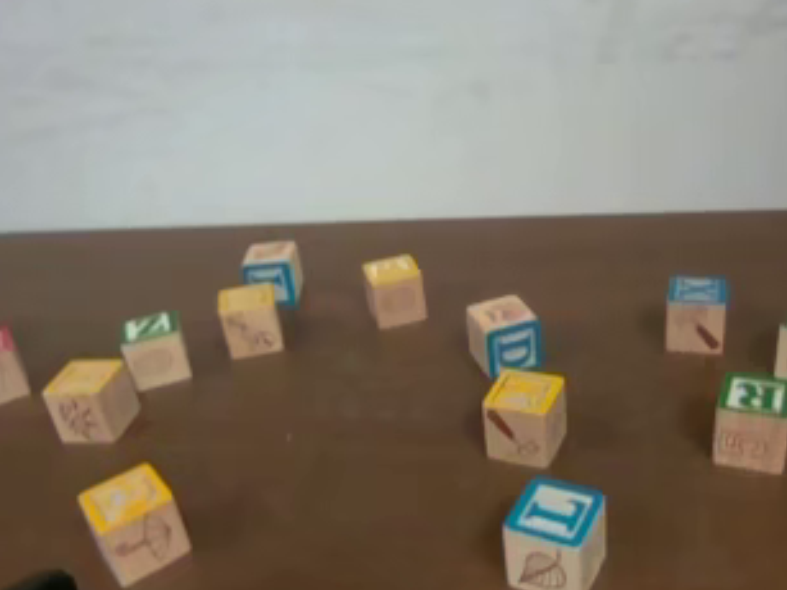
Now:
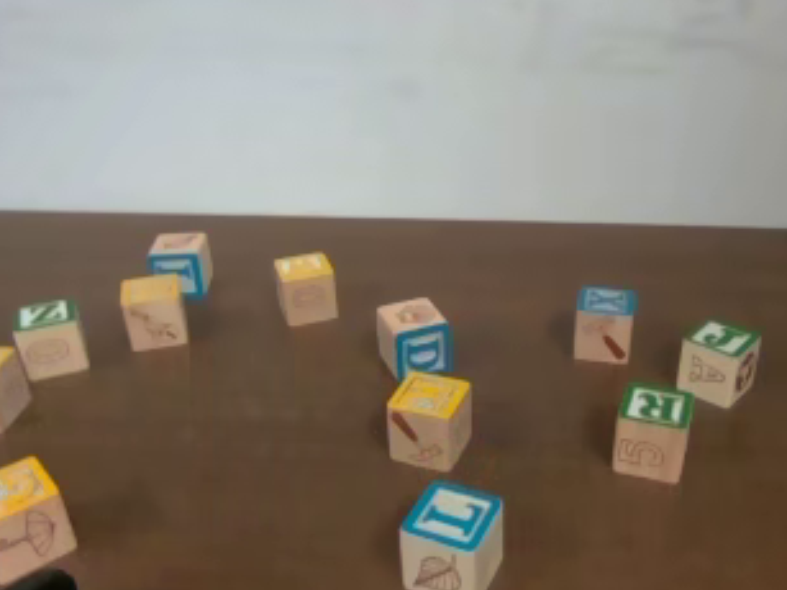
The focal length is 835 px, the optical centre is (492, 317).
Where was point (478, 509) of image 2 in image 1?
[580, 504]
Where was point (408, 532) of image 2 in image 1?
[512, 529]
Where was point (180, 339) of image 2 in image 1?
[276, 346]
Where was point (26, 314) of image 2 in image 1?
[132, 327]
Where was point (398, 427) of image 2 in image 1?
[494, 424]
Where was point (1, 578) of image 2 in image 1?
[124, 580]
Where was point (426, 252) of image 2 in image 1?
[511, 250]
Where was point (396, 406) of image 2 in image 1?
[491, 404]
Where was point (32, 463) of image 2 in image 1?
[146, 469]
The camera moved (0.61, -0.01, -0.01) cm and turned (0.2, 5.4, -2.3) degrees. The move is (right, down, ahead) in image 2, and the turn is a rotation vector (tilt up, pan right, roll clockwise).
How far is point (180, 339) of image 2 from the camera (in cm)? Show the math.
Match in image 1: (276, 346)
Lens distortion: small
Without the rotation = (276, 346) rotated by (-0.2, -5.4, 2.3) degrees = (189, 339)
Shift in x = 189 - 180 = 9 px, too small to triangulate
Estimated depth ≈ 48.6 cm
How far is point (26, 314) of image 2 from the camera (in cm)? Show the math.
Match in image 1: (132, 327)
Lens distortion: small
Without the rotation = (132, 327) rotated by (-0.2, -5.4, 2.3) degrees = (34, 314)
Shift in x = 34 - 26 = 8 px, too small to triangulate
Estimated depth ≈ 45.4 cm
